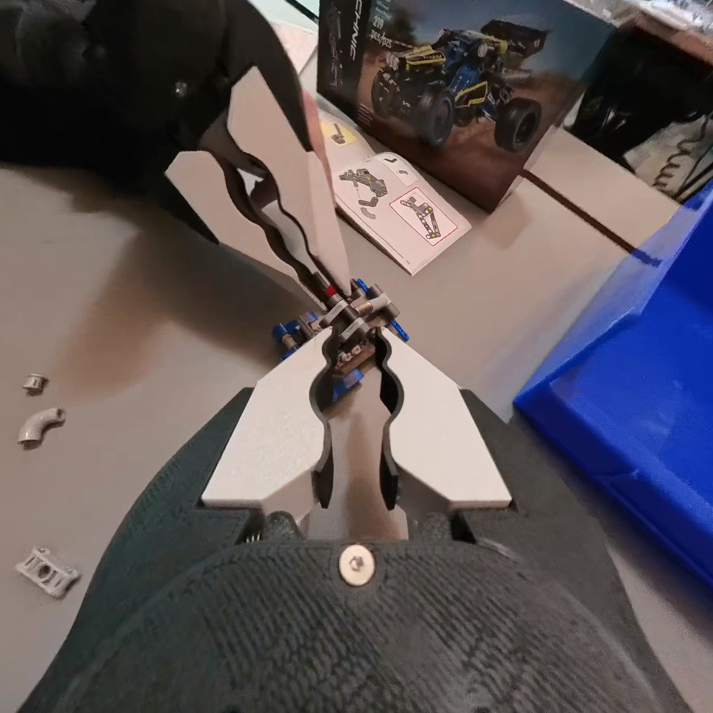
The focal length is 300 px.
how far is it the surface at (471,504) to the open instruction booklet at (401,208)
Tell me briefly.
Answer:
Looks like 28.5 centimeters.
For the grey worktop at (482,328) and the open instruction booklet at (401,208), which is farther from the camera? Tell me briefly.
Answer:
The open instruction booklet, I'd say.
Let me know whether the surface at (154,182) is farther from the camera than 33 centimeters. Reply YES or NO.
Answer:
NO.
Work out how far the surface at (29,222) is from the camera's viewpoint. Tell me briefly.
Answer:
About 21.2 centimeters from the camera.
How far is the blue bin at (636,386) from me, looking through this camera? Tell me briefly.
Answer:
24.4 centimeters or so.
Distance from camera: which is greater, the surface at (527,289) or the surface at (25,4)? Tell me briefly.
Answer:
The surface at (527,289) sits farther back.
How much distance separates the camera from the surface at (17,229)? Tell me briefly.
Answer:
It's roughly 20.8 centimeters from the lens.
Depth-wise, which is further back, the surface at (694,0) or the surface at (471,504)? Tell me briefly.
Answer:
Looks like the surface at (694,0).
